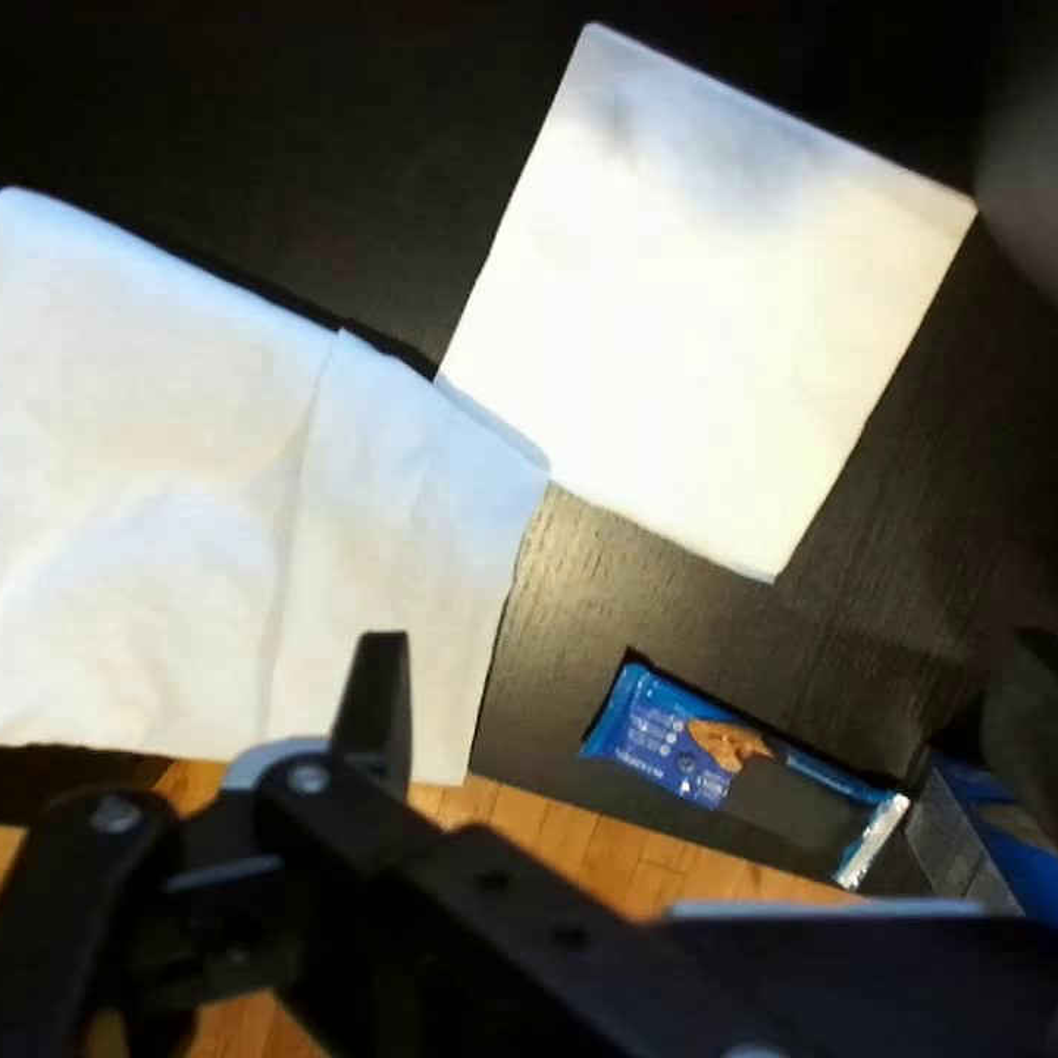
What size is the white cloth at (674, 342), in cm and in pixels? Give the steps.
Actual size ≈ 16.8 cm
Edges: (598, 504), (783, 114)
Size in pixels = sqrt((783 - 598)^2 + (504 - 114)^2) = 432 px
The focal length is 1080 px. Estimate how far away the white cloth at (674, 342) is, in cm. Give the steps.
Depth = focal length * actual size / size in pixels = 1080 * 16.8 / 432 = 42.0 cm
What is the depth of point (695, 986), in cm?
7.6
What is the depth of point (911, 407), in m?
0.438
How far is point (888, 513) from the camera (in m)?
0.452
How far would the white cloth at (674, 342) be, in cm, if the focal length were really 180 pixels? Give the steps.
Depth = focal length * actual size / size in pixels = 180 * 16.8 / 432 = 7.0 cm
